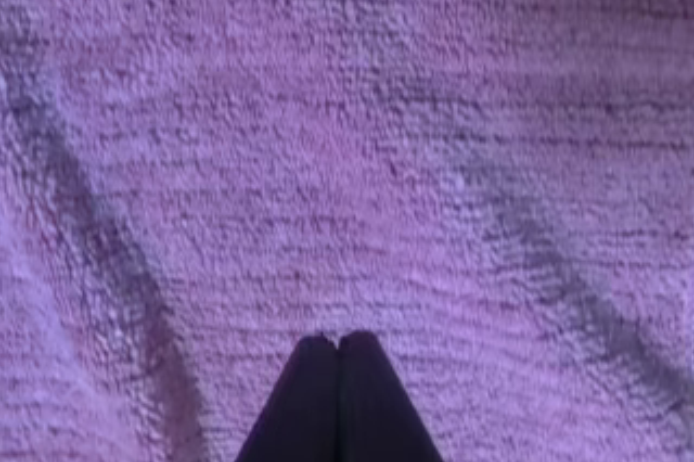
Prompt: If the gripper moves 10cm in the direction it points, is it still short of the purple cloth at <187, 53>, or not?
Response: no

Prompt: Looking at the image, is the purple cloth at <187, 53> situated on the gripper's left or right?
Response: left

